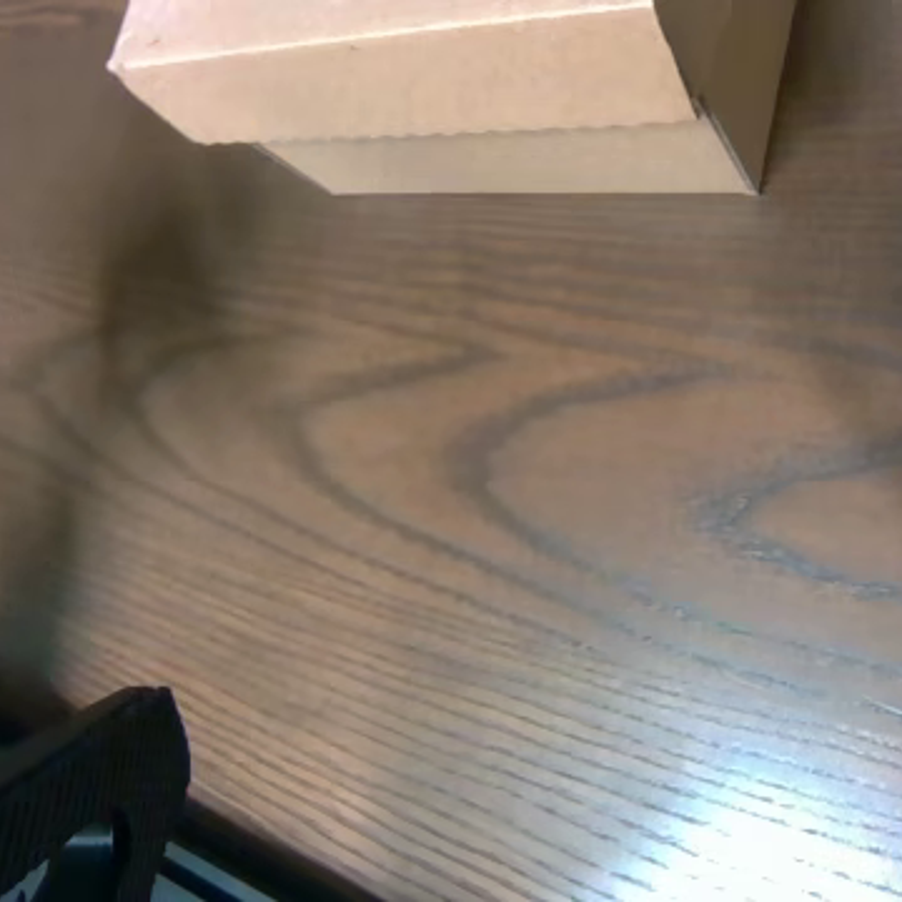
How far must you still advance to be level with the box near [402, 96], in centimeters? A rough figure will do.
About 18 cm.

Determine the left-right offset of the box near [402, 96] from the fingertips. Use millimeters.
48 mm left or so.

